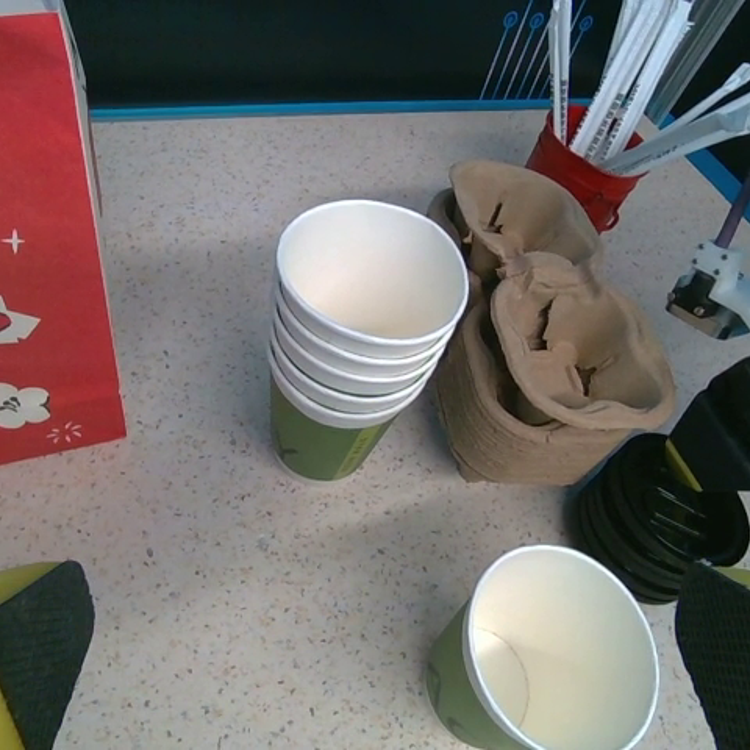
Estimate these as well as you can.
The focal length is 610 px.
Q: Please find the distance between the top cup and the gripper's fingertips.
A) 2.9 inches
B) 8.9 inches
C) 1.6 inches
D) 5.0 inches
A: B) 8.9 inches
